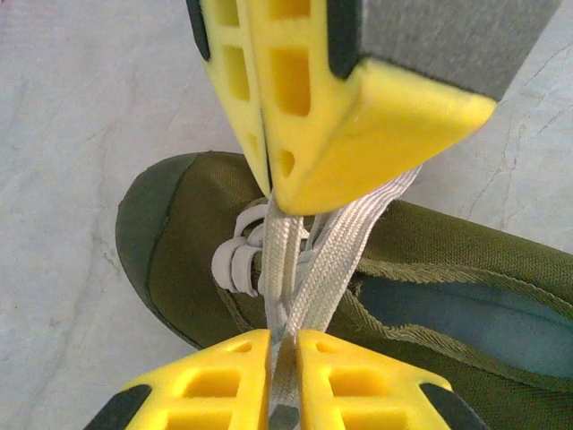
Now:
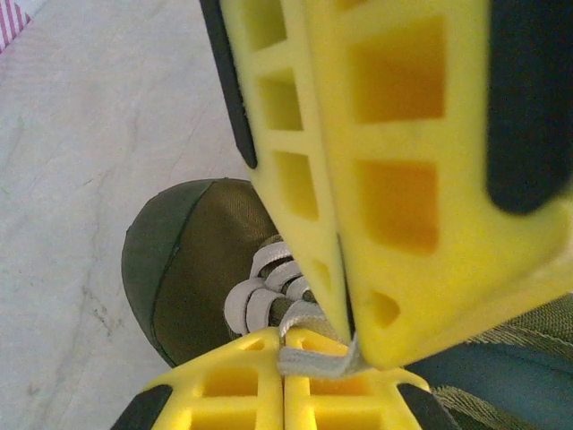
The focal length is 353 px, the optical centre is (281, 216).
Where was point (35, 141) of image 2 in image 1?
[39, 99]
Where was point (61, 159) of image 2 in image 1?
[65, 115]
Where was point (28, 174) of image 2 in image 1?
[35, 130]
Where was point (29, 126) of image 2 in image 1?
[33, 84]
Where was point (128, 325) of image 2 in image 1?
hidden
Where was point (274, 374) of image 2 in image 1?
moved
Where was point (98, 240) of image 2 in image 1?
[104, 191]
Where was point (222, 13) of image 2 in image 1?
out of view
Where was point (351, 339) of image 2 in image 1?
moved
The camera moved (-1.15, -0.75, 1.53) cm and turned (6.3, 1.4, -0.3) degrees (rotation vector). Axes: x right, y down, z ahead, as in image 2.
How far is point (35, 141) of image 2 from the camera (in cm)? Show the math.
Same point in image 1: (39, 99)
Lens distortion: small
Corrected for the turn = (39, 99) rotated by (-6.3, -1.4, 0.3) degrees = (34, 138)
Disparity in y = 138 − 141 = -3 px, too small to triangulate
Depth by eye ≈ 31.0 cm
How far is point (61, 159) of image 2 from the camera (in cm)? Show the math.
Same point in image 1: (65, 115)
Lens distortion: small
Corrected for the turn = (65, 115) rotated by (-6.3, -1.4, 0.3) degrees = (59, 154)
Disparity in y = 154 − 159 = -5 px, too small to triangulate
Depth by eye ≈ 28.9 cm
